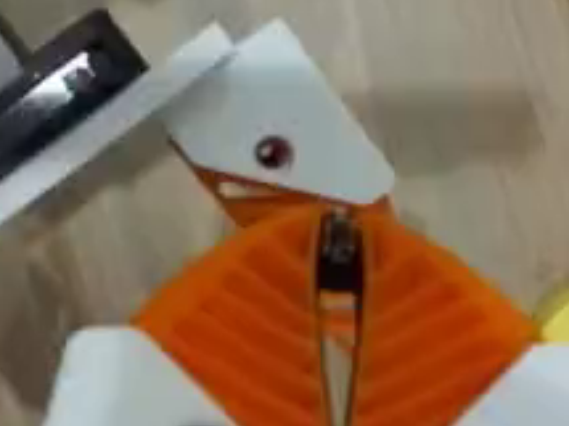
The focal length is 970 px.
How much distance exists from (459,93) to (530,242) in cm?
7.3

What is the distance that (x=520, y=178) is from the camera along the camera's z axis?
0.42 m

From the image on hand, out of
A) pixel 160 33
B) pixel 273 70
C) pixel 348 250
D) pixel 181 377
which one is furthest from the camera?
pixel 160 33

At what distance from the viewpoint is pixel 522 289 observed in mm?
431

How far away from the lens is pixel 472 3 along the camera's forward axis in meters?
0.41

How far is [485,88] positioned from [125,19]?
0.518ft

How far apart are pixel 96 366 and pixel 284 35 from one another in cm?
11.9

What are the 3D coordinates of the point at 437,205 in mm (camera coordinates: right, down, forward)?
(68, -4, 425)

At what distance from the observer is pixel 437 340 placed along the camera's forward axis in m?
0.16

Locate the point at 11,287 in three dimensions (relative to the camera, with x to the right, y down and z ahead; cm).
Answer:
(-11.9, 3.2, 42.7)

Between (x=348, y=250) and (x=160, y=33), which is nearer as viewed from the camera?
(x=348, y=250)

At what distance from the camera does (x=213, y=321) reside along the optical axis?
0.16 metres

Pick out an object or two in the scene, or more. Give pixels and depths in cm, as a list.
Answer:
- white holder [276,136]: 24.5 cm
- thin black screw [340,255]: 17.9 cm

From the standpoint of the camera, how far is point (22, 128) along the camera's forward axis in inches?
8.82

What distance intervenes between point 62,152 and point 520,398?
0.13m

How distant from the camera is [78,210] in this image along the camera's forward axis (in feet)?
1.39

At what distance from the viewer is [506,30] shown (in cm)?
41.7

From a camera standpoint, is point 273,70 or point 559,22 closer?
point 273,70
